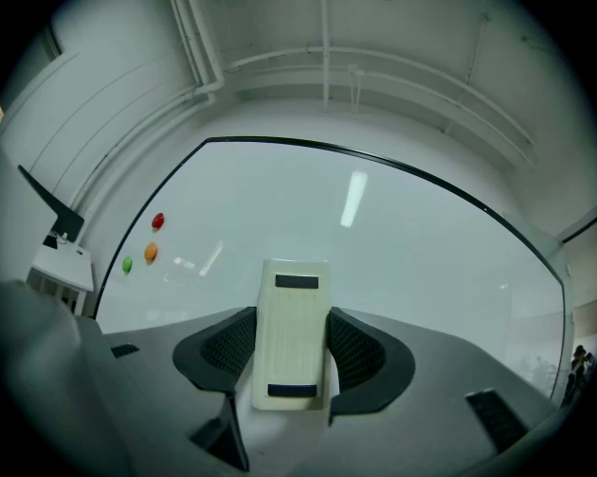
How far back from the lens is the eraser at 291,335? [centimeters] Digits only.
8.6
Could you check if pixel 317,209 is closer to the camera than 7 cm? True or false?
false
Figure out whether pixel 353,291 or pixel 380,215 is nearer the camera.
pixel 353,291
